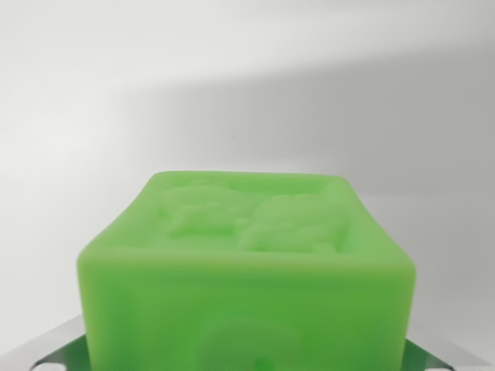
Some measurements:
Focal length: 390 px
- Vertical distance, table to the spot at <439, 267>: 0.0 cm.
